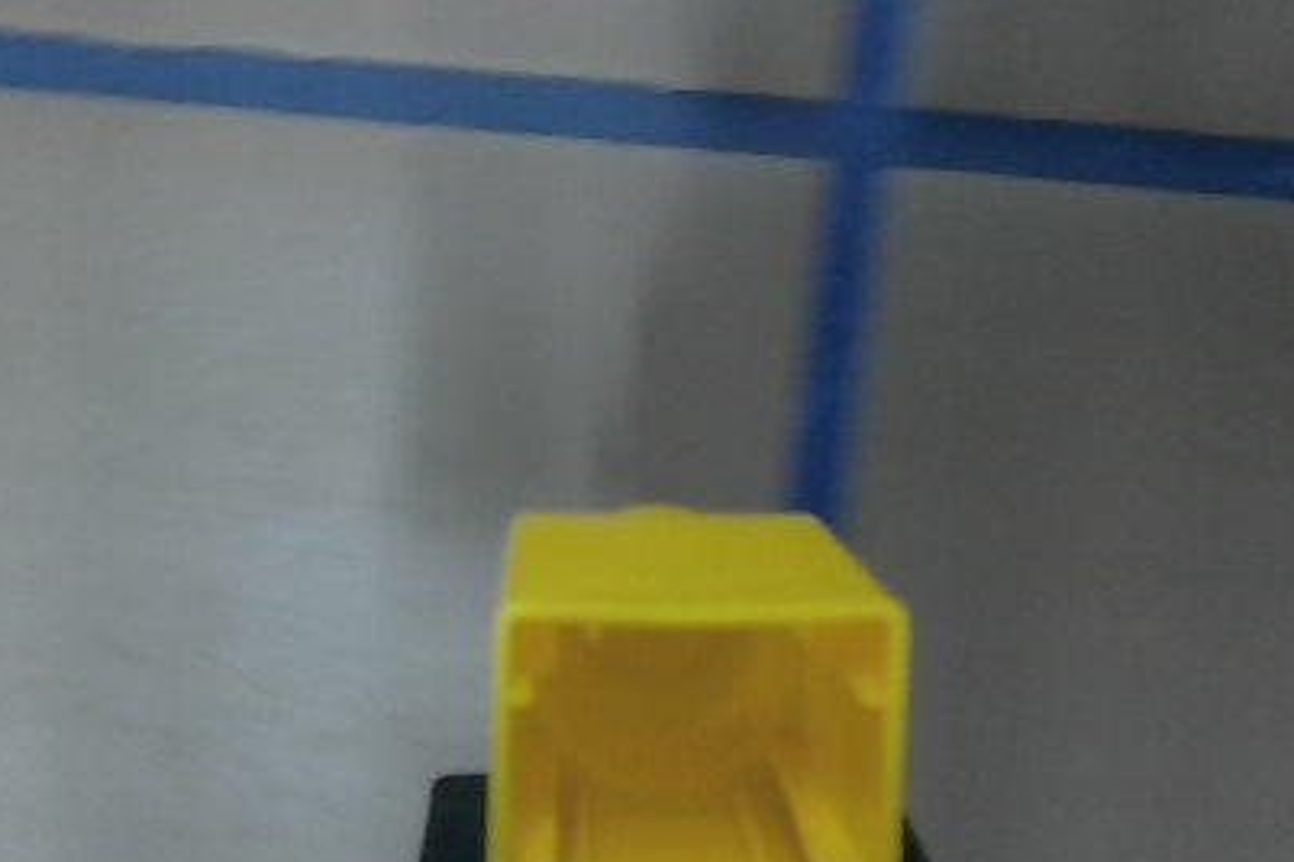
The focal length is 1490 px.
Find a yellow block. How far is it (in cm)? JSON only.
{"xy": [698, 792], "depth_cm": 15.6}
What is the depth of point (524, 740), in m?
0.148
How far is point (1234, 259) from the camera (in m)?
0.256
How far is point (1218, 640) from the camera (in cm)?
25.7
